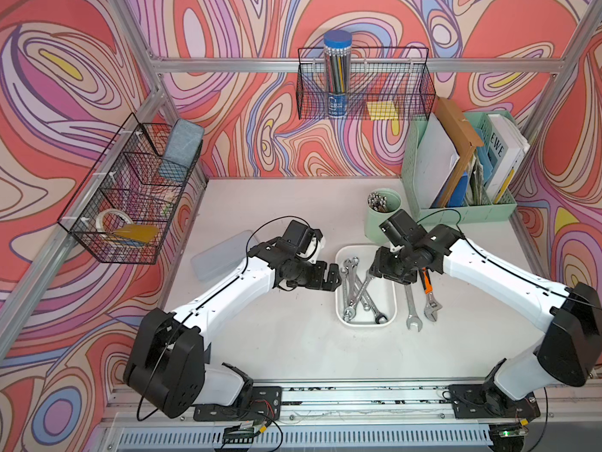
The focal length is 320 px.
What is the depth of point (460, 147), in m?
0.893
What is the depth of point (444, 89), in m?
0.996
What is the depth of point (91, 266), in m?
0.717
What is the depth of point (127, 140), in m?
0.781
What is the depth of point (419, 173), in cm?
109.1
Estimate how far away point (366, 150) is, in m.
1.174
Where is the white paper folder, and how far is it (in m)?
(438, 151), 0.939 m
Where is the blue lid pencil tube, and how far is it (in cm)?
(337, 83), 79.3 cm
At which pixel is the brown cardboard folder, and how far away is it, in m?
(463, 136), 0.865 m
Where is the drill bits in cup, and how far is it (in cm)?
(378, 202), 93.0 cm
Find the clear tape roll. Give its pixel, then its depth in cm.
(108, 221), 71.9 cm
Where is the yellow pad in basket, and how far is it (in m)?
(142, 233), 0.685 m
